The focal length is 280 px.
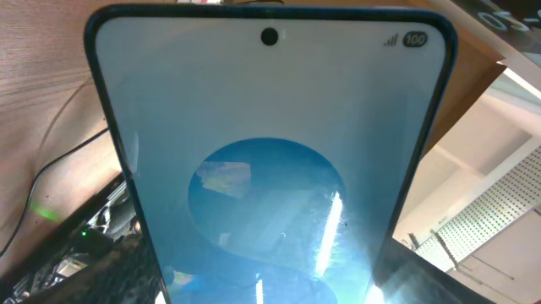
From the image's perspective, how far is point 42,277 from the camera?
18.07 inches

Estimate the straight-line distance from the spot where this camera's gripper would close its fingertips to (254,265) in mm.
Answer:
8

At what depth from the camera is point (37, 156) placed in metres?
0.326

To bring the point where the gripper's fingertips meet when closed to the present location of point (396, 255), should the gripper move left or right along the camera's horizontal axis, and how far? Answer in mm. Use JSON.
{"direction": "right", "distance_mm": 39}

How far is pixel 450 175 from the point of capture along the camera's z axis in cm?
294.0

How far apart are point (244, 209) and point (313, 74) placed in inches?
1.80

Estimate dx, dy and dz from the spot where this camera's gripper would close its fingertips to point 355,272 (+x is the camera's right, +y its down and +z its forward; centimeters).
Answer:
(3.1, 0.9, 0.2)

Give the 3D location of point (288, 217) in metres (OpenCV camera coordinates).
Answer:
(0.006, 0.021, 0.088)

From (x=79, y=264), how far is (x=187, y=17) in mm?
617

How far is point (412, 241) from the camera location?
10.480ft

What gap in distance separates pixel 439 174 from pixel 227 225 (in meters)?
3.405

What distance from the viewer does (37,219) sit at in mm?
407

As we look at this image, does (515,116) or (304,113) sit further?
(515,116)

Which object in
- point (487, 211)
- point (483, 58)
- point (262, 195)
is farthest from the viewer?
point (487, 211)

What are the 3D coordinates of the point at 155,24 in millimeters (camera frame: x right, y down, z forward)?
(-26, -29, 61)

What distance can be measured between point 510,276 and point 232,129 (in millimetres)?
3421

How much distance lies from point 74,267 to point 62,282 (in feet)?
1.943

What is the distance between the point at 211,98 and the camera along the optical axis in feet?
0.226

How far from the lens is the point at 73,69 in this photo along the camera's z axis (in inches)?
11.91

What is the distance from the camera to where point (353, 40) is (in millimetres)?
62

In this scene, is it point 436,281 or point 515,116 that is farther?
point 515,116

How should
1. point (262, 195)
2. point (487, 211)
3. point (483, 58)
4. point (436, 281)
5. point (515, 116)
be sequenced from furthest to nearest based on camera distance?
point (487, 211)
point (515, 116)
point (483, 58)
point (262, 195)
point (436, 281)

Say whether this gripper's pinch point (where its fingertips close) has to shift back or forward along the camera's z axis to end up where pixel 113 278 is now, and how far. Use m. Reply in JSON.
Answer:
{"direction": "back", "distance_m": 0.026}

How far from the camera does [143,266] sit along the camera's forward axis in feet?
0.273

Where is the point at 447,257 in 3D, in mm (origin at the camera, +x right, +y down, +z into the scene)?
(1842, 1100, 2836)

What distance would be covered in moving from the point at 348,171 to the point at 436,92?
0.030 meters

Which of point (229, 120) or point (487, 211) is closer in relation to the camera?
point (229, 120)
